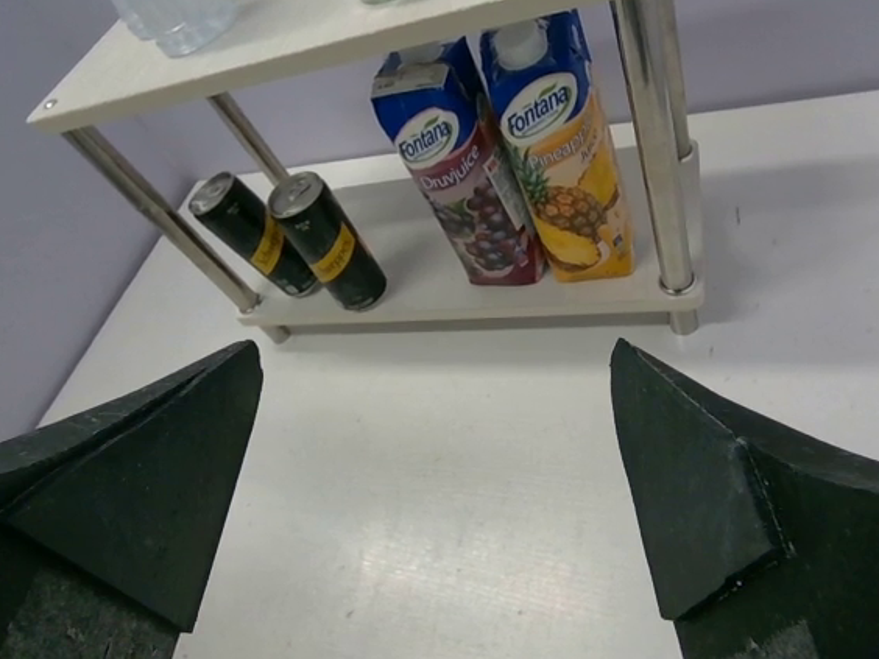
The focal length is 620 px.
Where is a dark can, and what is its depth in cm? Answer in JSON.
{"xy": [310, 215], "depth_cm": 52.7}
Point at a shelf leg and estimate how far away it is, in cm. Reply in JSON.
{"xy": [86, 140], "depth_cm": 51.7}
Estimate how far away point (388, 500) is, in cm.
55.9
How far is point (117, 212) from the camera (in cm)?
94.6
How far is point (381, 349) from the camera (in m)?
0.67
